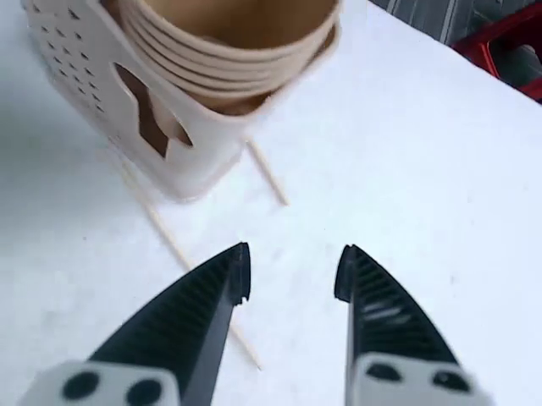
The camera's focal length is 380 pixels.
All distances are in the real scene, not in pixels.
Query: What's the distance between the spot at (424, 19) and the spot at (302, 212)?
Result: 137.6 centimetres
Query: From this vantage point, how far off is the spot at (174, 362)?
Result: 8.3 centimetres
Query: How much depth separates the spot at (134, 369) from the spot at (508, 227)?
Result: 30.5 centimetres
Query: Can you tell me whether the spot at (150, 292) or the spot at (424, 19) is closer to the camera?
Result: the spot at (150, 292)
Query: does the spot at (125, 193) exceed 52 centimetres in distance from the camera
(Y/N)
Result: N
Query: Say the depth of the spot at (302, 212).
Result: 32.1 centimetres
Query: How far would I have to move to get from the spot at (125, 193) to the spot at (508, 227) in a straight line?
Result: 35.7 centimetres
